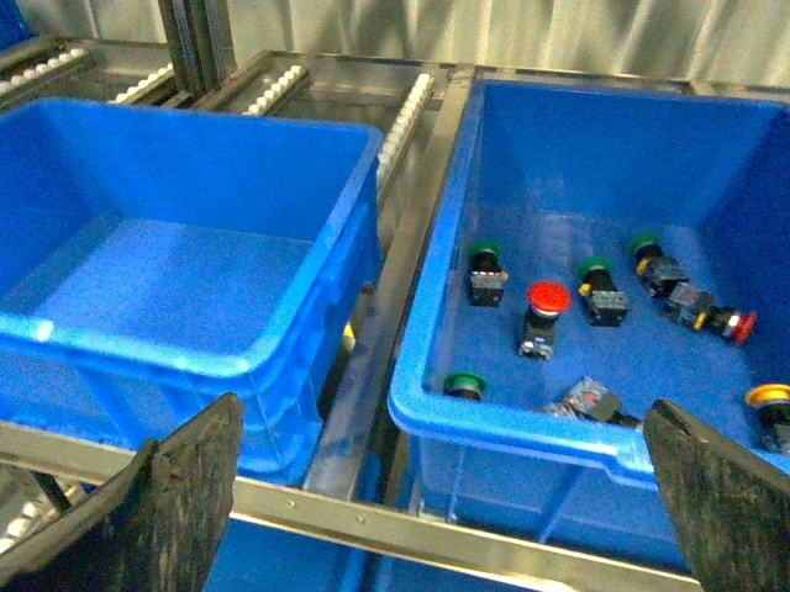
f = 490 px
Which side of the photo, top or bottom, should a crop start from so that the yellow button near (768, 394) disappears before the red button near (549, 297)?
bottom
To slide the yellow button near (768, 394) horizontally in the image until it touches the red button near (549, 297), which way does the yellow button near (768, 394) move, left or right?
left
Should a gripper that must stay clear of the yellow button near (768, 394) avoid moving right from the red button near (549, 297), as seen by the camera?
yes
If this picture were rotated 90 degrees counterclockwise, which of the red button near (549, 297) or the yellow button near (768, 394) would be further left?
the red button
